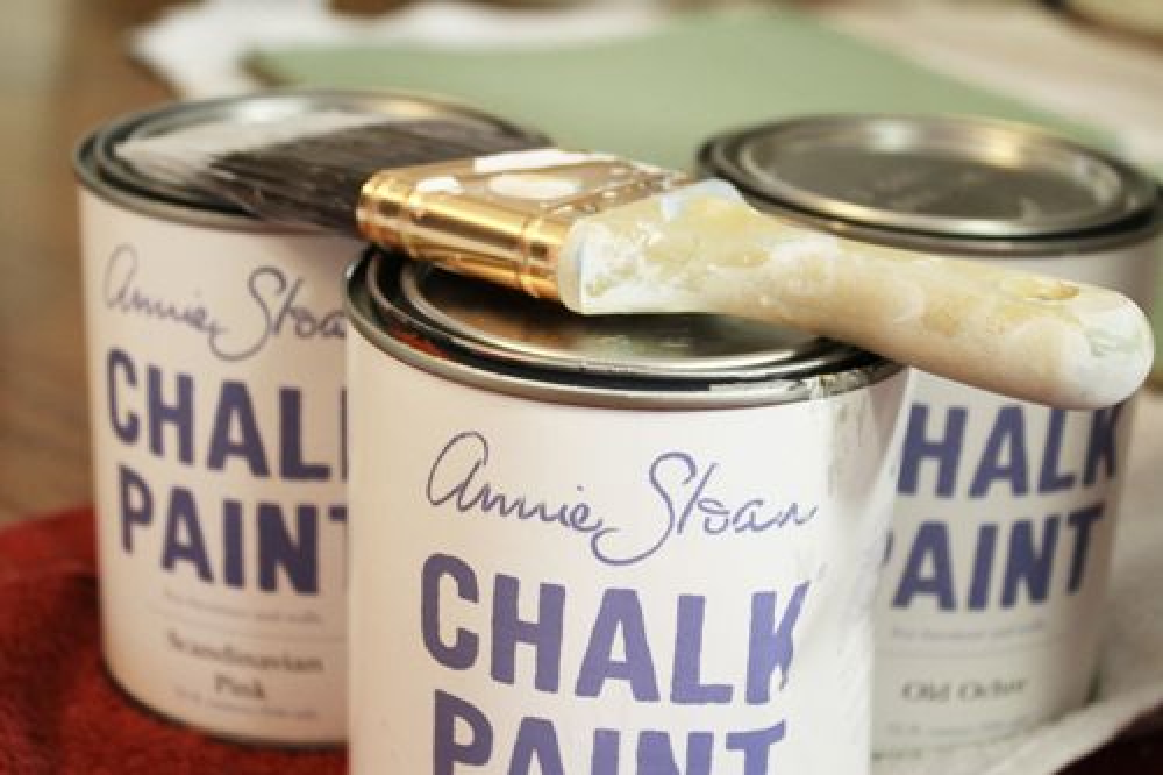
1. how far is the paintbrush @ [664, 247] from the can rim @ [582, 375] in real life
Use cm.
~3.2 cm
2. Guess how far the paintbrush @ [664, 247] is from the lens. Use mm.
~573 mm
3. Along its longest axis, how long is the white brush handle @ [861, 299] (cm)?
~11.5 cm
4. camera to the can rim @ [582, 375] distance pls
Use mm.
~561 mm
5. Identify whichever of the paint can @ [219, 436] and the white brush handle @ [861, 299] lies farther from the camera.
The paint can
